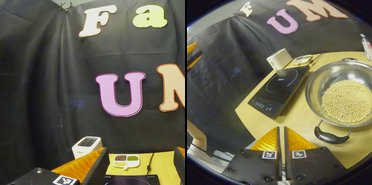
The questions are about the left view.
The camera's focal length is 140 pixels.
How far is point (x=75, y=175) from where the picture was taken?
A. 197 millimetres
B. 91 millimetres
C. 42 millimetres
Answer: B
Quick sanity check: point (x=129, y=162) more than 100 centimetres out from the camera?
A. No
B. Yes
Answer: A
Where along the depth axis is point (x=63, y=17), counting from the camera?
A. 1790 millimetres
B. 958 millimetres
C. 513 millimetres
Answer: B
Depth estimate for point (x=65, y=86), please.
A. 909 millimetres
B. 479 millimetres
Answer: A
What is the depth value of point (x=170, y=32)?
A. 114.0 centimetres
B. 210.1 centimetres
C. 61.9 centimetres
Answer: C
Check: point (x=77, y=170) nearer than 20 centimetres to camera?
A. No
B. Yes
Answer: B
